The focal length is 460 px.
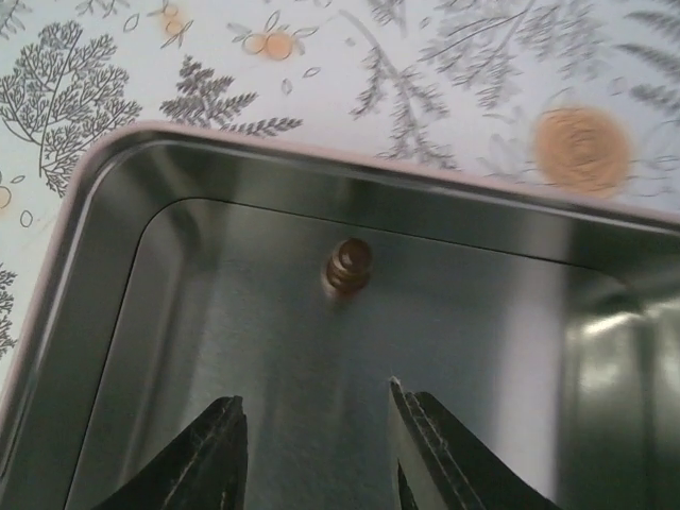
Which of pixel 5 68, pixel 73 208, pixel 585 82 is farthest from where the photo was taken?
pixel 585 82

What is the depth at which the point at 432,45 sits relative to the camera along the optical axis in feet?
0.634

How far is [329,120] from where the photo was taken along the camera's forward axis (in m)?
0.180

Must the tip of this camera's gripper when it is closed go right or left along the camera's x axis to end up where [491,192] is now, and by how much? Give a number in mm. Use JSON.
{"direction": "right", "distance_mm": 43}

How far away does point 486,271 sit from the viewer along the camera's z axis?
169 mm

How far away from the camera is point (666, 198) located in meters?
0.184

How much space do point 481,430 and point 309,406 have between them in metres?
0.059

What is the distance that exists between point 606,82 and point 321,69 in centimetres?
12.0

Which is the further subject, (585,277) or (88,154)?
(585,277)

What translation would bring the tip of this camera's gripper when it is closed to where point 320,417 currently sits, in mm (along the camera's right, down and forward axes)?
(-4, 19, 55)

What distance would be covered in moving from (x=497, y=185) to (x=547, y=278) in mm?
66

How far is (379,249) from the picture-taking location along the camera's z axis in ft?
0.545

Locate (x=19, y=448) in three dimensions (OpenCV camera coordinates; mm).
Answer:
(-71, 43, 97)

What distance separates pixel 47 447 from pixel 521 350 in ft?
0.487

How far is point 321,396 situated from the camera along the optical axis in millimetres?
152

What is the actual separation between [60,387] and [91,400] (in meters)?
0.028

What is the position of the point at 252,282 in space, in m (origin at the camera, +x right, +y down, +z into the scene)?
(-0.031, 0.010, 0.159)

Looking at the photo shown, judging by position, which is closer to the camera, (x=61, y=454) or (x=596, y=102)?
(x=61, y=454)

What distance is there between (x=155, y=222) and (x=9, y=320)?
59 mm

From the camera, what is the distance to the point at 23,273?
6.06 inches

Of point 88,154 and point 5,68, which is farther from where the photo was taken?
point 5,68

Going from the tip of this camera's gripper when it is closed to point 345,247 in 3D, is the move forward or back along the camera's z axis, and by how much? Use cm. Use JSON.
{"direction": "forward", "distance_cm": 4.3}

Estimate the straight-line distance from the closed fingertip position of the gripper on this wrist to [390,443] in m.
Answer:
0.065

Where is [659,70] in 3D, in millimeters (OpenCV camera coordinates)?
(136, -79, 200)

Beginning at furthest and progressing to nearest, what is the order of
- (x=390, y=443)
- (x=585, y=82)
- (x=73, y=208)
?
(x=585, y=82) → (x=390, y=443) → (x=73, y=208)

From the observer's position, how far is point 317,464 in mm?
147

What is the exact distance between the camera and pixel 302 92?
0.182 metres
